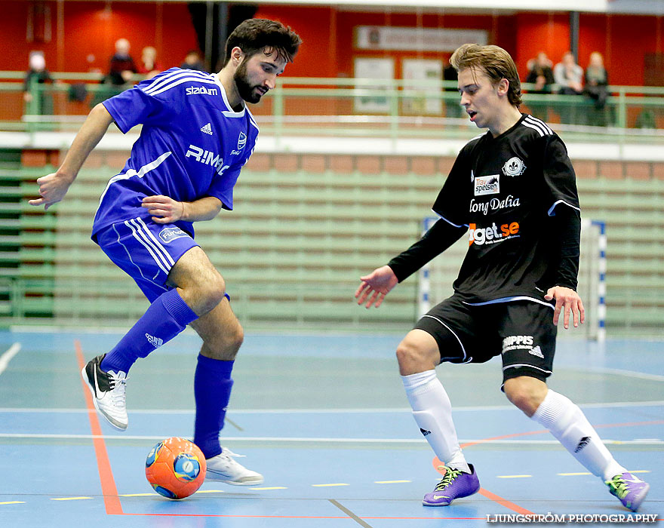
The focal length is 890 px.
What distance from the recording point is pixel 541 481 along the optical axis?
4246 mm

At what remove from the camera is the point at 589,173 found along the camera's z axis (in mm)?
16344

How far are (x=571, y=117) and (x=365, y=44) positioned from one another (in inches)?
208

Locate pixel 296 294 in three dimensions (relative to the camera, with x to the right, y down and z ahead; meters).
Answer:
(-0.65, 0.55, 16.11)

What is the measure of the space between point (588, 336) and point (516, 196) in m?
11.9

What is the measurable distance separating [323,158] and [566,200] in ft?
40.9

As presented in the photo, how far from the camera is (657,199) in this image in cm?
1653

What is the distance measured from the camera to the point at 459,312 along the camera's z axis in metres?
3.94

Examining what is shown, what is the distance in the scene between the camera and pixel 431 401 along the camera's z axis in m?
3.88

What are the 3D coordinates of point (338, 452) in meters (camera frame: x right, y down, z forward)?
(0.04, 1.07, 5.04)

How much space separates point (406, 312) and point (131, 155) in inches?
485

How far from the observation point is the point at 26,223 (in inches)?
623

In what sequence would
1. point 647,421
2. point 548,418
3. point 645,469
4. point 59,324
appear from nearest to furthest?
1. point 548,418
2. point 645,469
3. point 647,421
4. point 59,324

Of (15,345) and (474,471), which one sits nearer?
(474,471)

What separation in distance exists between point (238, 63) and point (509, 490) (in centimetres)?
230

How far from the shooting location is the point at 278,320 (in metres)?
16.0

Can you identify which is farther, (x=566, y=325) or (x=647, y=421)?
(x=647, y=421)

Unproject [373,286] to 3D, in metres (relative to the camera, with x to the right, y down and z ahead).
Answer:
(0.20, 0.11, 4.30)

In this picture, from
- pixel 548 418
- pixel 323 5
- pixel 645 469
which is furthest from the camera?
pixel 323 5

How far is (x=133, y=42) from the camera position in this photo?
1797 cm

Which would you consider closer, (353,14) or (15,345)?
(15,345)

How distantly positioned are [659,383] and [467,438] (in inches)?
164

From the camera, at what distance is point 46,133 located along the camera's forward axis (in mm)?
15297
